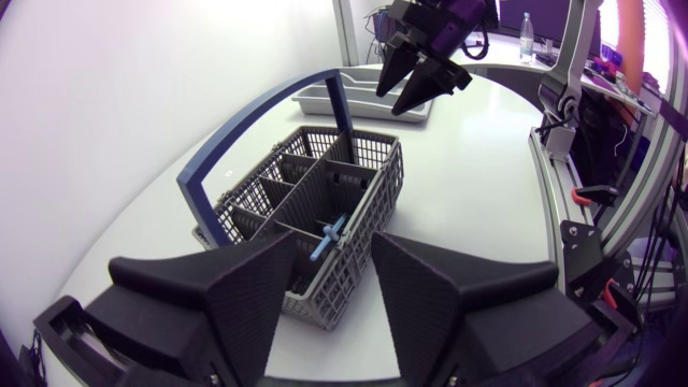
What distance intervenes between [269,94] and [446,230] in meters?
0.279

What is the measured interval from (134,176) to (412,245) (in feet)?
2.385

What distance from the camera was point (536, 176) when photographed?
337mm

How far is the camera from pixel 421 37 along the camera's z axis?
24.7 cm

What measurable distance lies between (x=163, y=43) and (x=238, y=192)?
59.3cm

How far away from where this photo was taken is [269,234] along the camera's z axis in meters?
0.219

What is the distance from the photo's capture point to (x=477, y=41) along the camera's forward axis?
1178mm

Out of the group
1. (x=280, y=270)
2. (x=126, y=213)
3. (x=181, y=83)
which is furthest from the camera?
(x=181, y=83)

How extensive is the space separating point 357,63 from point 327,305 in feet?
3.449

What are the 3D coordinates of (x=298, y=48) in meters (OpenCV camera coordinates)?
(-0.166, -0.591, 1.024)

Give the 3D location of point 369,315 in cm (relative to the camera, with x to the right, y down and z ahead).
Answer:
(4.0, 15.6, 23.8)

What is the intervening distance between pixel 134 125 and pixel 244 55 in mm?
471

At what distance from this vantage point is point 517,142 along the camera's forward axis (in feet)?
1.379

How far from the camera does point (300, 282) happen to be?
0.273 metres

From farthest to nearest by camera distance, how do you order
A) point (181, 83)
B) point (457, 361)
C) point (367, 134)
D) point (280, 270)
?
point (181, 83), point (367, 134), point (280, 270), point (457, 361)

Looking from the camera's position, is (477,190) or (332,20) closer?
(477,190)

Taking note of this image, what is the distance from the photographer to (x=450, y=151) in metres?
0.436

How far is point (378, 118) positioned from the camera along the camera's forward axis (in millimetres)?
572

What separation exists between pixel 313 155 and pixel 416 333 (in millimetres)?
323

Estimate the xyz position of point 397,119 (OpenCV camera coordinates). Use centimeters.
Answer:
(15.0, -13.1, 55.1)

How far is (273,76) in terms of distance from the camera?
0.944 meters

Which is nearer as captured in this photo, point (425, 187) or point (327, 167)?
point (327, 167)

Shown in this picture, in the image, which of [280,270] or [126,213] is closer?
[280,270]
